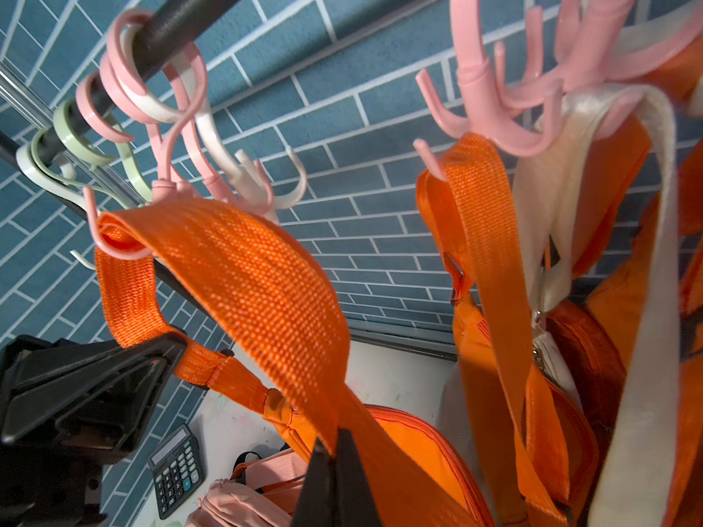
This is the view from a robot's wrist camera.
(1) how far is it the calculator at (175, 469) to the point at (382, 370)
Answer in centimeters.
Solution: 51.7 cm
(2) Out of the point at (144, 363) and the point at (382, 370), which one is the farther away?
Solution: the point at (382, 370)
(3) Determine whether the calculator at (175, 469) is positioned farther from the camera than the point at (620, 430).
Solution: yes
